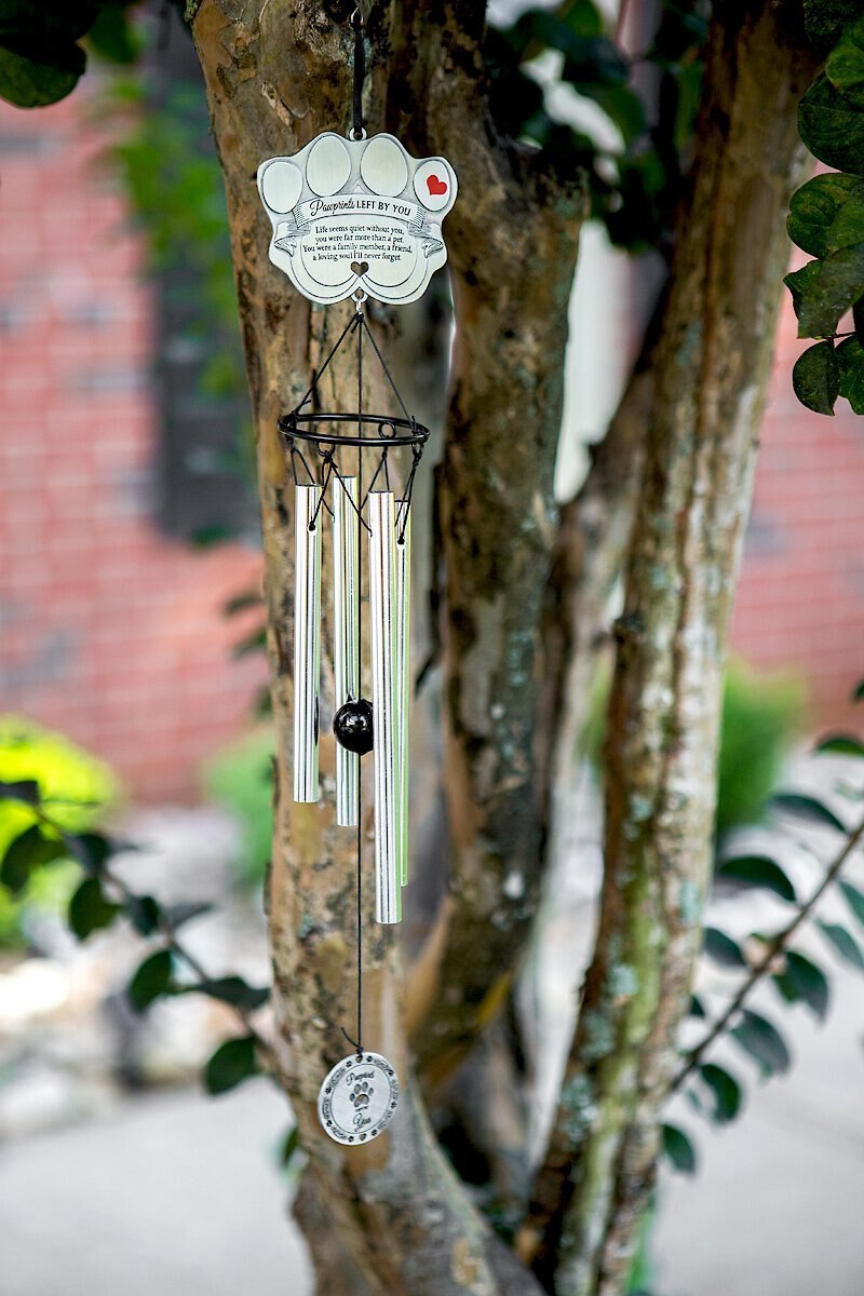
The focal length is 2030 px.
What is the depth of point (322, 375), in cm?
81.2
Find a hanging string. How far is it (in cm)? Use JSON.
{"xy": [358, 864], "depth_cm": 86.3}
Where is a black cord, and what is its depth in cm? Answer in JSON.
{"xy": [358, 73], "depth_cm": 77.3}
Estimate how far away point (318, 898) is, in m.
0.873
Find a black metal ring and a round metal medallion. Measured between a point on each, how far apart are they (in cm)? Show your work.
Black metal ring: at (378, 420), depth ≈ 79.8 cm
Round metal medallion: at (358, 1097), depth ≈ 86.2 cm
Gap in the image plane ≈ 28.0 cm
Depth gap = 86.2 − 79.8 = 6.4 cm
Total distance = √(gap in the image plane² + depth gap²) = √(28.0² + 6.4²) = 28.7 cm
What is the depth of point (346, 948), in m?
0.879
